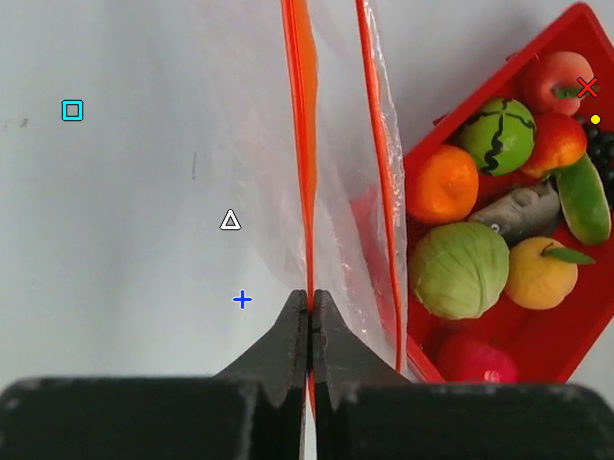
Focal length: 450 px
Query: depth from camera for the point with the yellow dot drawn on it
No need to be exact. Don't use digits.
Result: Fifty-six centimetres
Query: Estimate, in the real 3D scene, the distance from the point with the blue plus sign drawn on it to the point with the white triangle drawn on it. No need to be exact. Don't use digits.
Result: Eight centimetres
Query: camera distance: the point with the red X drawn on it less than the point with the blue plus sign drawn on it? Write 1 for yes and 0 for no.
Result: 0
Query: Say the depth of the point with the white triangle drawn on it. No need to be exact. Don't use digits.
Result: Forty-two centimetres
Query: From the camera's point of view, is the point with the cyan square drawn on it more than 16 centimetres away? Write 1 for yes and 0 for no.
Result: 1
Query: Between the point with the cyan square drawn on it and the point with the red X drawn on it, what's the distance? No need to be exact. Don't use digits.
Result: Fifty-two centimetres
